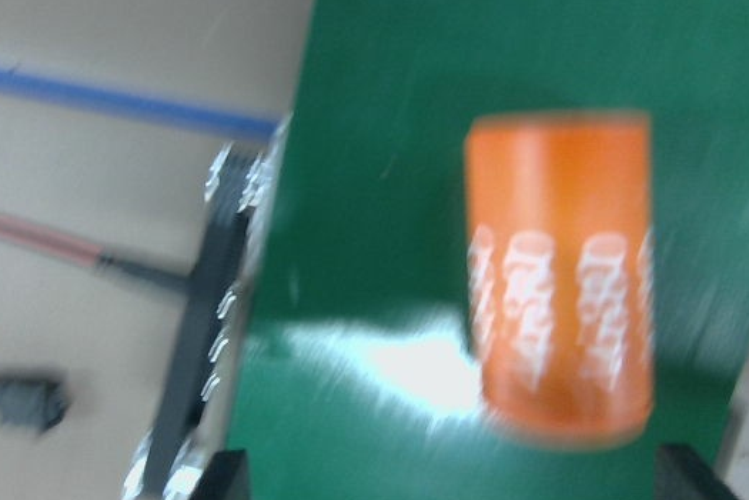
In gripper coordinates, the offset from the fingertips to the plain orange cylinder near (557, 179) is 1.0 inches to the right, 2.7 inches up and 0.2 inches forward.
